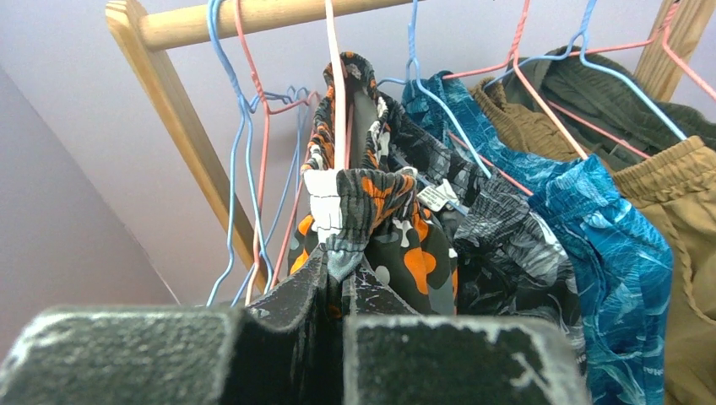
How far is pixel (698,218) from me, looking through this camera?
Approx. 11.6 in
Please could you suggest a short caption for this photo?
Gripper at a clothing rack
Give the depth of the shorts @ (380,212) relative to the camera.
Approx. 5.3 in
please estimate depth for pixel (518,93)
Approx. 18.9 in
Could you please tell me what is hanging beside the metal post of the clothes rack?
The rack's post is wooden rather than metal, and empty blue and pink hangers hang beside it.
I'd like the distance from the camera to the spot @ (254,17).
Approx. 11.8 in
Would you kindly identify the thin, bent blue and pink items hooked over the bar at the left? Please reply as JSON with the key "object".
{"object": "clothes hangers"}
